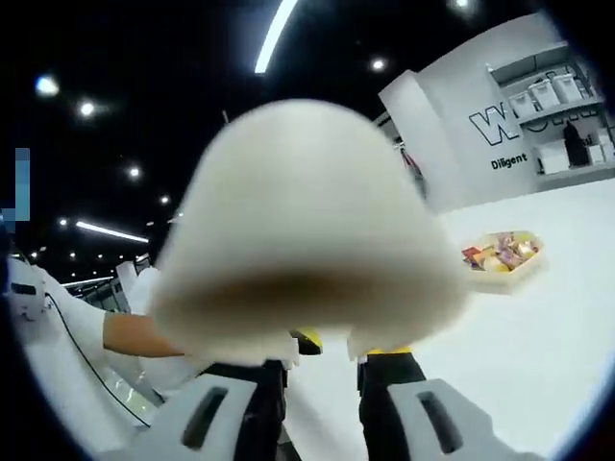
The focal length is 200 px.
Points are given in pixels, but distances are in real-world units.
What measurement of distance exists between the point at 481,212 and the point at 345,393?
92.8 centimetres

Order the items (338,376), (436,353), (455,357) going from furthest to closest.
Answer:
(338,376) → (436,353) → (455,357)

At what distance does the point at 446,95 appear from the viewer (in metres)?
1.734

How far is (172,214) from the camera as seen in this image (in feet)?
12.345

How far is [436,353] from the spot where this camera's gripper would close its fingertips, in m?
0.170

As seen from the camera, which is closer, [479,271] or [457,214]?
[479,271]

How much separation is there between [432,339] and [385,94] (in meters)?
3.172

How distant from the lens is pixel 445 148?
6.400 ft

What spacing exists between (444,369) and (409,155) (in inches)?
112.07

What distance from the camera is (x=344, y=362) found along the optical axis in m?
0.251

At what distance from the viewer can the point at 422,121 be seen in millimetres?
2046

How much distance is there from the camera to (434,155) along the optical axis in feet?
6.934

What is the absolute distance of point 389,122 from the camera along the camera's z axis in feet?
10.008

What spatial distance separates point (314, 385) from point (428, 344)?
0.160 meters

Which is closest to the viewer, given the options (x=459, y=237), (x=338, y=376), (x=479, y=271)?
(x=338, y=376)

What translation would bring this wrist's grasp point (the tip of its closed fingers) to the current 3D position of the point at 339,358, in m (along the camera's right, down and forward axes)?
(0.020, 0.121, 0.136)

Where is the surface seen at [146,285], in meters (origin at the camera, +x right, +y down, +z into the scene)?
(-0.641, 0.170, 0.539)

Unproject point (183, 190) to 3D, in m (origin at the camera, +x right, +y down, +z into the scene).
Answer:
(-2.756, -1.013, 3.373)

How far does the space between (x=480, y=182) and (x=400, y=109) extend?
147.0cm

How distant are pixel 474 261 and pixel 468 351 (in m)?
0.205

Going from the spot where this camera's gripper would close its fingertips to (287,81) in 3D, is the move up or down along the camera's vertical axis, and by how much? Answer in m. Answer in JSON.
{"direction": "up", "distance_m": 2.050}

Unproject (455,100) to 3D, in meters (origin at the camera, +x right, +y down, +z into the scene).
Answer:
(1.750, -1.796, 1.678)

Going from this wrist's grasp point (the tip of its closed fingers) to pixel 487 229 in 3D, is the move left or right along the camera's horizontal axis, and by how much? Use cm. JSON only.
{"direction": "right", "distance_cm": 53.9}

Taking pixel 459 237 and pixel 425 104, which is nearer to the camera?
pixel 459 237

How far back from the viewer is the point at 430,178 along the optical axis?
229.8 cm

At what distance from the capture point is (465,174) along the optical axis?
1901 mm

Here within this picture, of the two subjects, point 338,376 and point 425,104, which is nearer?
point 338,376
